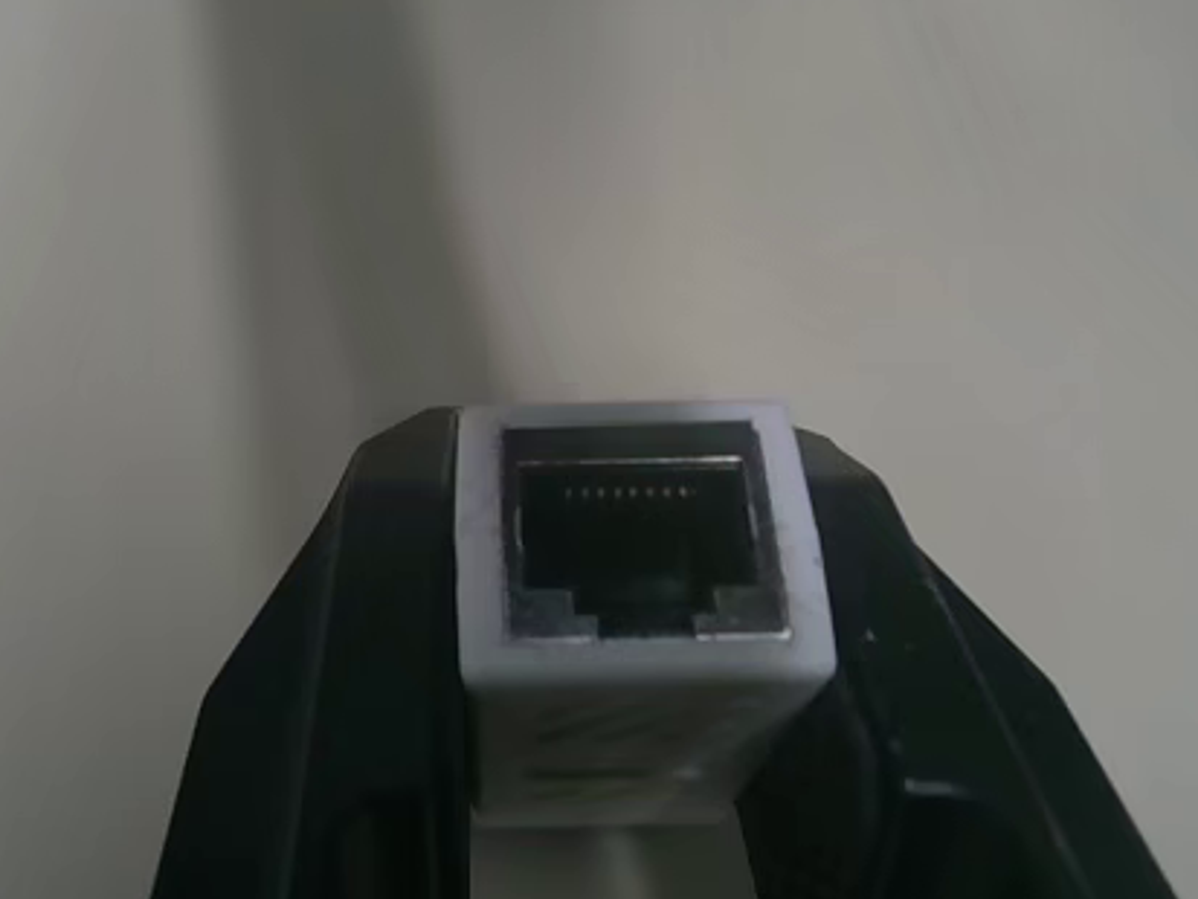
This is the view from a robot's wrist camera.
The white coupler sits 0.068 metres from the camera.
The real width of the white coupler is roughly 0.021 metres.
